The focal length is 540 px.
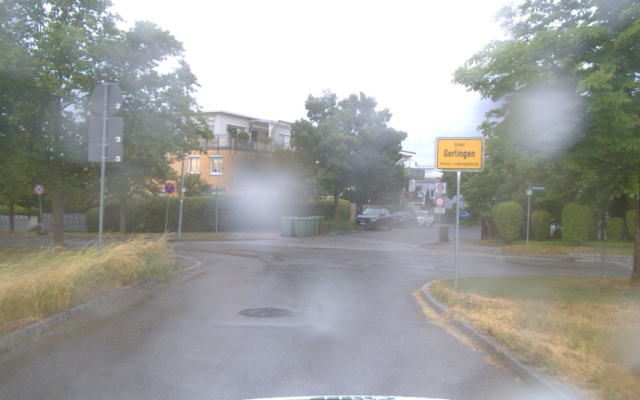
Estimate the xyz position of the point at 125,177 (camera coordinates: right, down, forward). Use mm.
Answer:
(-6580, -598, 17762)

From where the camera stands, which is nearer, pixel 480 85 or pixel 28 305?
pixel 28 305

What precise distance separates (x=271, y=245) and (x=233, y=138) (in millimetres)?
17198

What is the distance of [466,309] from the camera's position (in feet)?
23.3

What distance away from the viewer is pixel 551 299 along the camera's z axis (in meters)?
9.64

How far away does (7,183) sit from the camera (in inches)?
846

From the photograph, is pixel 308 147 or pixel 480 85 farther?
pixel 308 147

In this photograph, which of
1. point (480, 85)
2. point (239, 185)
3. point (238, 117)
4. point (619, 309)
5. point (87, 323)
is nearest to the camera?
point (87, 323)

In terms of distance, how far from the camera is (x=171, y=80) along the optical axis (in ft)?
64.9

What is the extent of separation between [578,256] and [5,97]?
21.9 meters

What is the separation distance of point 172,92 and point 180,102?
688 mm

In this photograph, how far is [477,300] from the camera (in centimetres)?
909

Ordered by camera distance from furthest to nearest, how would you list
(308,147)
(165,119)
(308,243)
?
(308,147) > (308,243) > (165,119)

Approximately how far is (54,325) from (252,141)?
136ft

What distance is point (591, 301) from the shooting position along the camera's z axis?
9.30 metres

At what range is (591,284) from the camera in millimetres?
11445

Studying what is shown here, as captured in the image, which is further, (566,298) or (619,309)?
(566,298)

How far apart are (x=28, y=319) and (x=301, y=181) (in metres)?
26.5

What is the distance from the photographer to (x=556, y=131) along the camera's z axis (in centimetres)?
1089

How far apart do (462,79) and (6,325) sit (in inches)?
402

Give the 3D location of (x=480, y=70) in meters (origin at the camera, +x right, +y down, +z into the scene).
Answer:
(3.78, -2.93, 13.10)

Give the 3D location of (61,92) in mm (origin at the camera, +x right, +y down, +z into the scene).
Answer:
(-7499, -2834, 15281)

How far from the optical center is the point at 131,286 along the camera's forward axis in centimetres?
918
